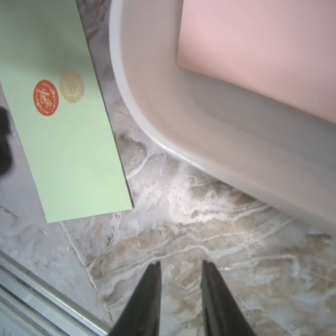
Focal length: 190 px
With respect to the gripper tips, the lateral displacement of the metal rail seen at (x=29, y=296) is 19.1 cm to the left.
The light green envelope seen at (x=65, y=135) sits 15.9 cm from the gripper's fingertips.
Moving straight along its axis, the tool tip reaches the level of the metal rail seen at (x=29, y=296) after 8.3 cm.
